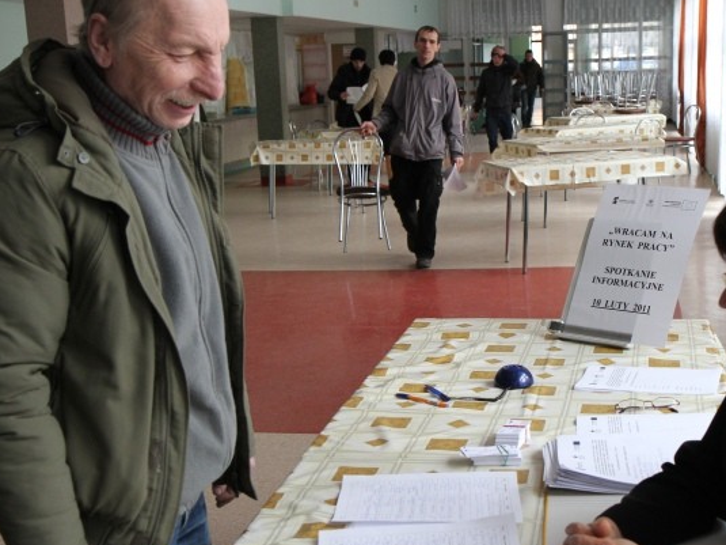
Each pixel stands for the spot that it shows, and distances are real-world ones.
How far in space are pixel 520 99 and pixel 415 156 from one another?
1130cm

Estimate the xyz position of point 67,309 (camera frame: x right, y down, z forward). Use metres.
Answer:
(-0.36, 0.04, 1.24)

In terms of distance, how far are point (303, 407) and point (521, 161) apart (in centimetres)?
344

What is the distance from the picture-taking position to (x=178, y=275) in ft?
4.58

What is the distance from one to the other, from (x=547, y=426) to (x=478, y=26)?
814 inches

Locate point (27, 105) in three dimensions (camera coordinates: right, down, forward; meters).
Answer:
(-0.41, -0.20, 1.25)

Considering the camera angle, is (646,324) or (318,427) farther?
(318,427)

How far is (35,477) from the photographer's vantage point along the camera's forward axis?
46.9 inches

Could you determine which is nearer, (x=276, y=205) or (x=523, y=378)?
(x=523, y=378)

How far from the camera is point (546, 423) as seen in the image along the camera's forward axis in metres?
1.91

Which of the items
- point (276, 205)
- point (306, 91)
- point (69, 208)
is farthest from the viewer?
point (306, 91)

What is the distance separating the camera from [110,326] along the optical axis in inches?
49.1

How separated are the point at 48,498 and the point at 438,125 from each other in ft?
18.7

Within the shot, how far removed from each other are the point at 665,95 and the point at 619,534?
21.7 m

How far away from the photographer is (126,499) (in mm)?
1302

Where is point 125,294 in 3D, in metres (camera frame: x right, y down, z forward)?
(-0.29, 0.03, 1.26)

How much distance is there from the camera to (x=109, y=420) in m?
1.26

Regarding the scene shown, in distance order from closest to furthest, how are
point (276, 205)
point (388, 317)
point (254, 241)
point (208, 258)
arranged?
point (208, 258) < point (388, 317) < point (254, 241) < point (276, 205)

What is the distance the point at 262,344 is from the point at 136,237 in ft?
12.7

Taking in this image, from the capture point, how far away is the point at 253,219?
974cm

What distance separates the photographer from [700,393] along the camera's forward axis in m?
2.03

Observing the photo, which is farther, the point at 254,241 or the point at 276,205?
the point at 276,205

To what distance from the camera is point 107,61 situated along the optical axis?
4.34ft
